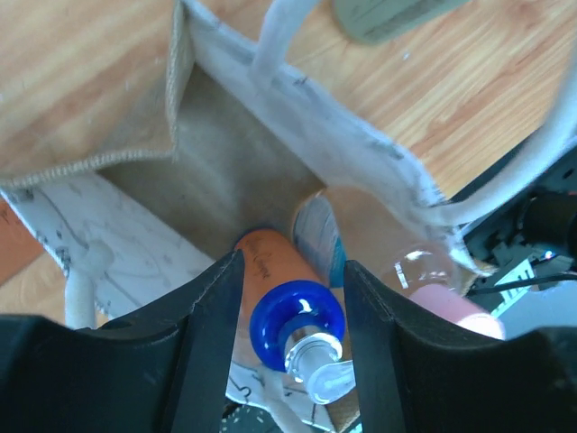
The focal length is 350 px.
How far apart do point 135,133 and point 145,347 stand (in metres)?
0.257

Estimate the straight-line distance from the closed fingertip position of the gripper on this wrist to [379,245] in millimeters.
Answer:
62

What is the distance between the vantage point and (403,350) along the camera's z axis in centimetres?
6.6

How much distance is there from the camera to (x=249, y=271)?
0.241 m

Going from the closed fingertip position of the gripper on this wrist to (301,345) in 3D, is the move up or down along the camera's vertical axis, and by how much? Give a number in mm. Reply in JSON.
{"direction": "down", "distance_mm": 43}

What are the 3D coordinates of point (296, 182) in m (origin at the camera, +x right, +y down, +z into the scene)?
(0.002, -0.033, 0.314)

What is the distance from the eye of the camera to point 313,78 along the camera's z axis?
30.1cm

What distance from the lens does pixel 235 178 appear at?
11.82 inches

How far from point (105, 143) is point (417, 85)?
0.276 metres

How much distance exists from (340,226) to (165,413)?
0.575 feet

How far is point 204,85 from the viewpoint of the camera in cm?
27.6

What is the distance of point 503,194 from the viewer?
142mm

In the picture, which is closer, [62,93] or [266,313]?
[266,313]

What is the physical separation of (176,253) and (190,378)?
0.682 feet

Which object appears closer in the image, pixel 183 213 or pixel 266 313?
pixel 266 313

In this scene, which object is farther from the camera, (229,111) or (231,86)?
(229,111)

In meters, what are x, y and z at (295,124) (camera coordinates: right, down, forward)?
(0.001, -0.065, 0.238)

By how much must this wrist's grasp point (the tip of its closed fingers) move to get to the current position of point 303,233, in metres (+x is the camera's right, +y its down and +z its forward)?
(0.008, -0.007, 0.140)

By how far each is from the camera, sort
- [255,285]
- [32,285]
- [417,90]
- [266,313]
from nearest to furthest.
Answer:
1. [266,313]
2. [255,285]
3. [32,285]
4. [417,90]

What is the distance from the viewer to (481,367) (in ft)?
0.147

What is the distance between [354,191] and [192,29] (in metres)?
0.150

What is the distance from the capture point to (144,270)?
0.212m

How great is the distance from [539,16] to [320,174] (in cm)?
27.3

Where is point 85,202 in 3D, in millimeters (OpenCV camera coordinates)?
(-109, -9, 182)

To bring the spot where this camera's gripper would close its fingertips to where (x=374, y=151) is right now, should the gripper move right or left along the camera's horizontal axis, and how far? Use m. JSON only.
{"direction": "right", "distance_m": 0.043}

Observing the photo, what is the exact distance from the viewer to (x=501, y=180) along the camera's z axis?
13.9cm

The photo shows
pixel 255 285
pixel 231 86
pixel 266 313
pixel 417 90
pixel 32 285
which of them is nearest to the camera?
pixel 266 313
